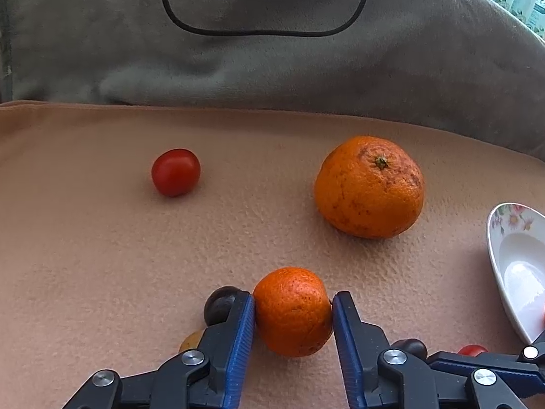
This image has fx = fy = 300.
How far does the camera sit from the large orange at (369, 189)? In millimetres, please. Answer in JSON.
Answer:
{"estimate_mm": 168}
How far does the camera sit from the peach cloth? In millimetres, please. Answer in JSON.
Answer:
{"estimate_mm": 133}
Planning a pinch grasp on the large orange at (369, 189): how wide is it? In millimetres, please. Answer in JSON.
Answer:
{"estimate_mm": 67}
